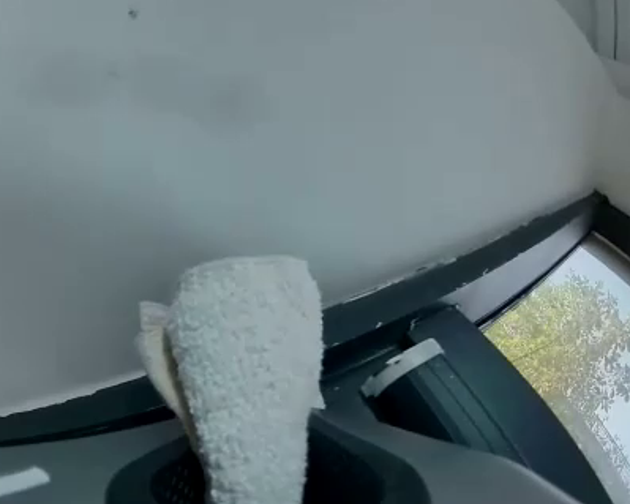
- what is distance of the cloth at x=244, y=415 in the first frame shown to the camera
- 0.063 metres
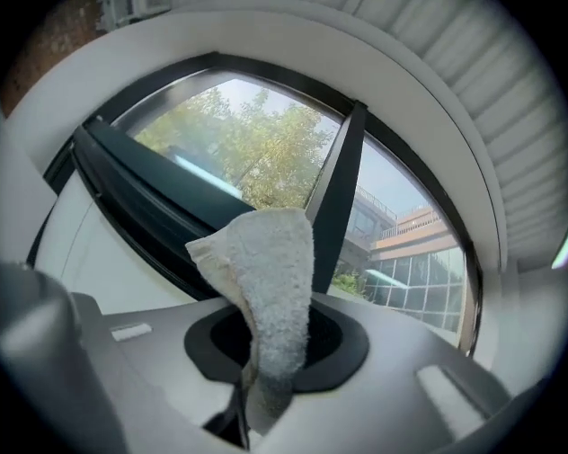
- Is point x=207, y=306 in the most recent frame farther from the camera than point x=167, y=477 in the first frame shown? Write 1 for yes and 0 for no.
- 1
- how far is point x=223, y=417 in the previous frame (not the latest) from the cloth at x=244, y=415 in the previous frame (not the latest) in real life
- 0.007 metres
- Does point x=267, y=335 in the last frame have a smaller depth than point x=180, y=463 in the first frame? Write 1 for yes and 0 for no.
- 0
